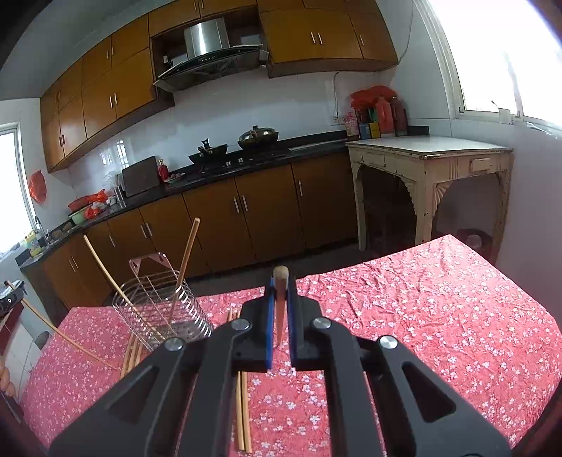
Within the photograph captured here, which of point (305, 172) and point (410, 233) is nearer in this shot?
point (410, 233)

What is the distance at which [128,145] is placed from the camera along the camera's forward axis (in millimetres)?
1631

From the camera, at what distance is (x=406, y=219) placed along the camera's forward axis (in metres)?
1.08

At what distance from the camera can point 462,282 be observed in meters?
0.31

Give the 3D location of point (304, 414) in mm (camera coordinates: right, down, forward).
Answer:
(30, 229, 192)

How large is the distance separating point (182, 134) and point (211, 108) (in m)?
0.35

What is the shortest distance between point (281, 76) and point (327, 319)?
2039mm

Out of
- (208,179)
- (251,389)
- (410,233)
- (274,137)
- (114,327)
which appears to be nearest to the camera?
(251,389)

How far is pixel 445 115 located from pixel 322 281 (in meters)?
1.57

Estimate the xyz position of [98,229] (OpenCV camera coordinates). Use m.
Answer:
(-1.520, -0.003, 1.337)

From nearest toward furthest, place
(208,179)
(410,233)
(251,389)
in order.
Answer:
(251,389)
(410,233)
(208,179)

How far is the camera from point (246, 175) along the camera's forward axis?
134.6 cm

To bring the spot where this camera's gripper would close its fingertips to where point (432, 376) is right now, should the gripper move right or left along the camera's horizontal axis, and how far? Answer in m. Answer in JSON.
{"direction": "right", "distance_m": 0.048}

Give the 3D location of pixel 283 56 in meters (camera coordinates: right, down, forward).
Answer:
(0.022, -1.261, 1.200)

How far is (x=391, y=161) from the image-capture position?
2.678ft

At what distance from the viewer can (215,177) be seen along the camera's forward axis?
1325mm

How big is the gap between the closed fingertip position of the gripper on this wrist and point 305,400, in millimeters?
203

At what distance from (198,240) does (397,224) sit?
4.319 ft

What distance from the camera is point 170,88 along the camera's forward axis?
1349 millimetres

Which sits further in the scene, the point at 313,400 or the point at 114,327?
the point at 114,327

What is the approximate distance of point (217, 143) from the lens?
1.75 metres

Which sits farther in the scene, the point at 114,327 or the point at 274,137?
the point at 274,137

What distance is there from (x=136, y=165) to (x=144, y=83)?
81.3cm

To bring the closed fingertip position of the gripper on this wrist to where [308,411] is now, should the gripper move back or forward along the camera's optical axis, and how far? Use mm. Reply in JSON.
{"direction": "forward", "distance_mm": 66}

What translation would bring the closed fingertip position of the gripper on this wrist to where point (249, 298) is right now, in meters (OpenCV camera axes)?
(-0.065, 0.107, 0.297)

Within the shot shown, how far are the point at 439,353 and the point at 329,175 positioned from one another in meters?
1.32

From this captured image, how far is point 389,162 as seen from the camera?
2.765 ft
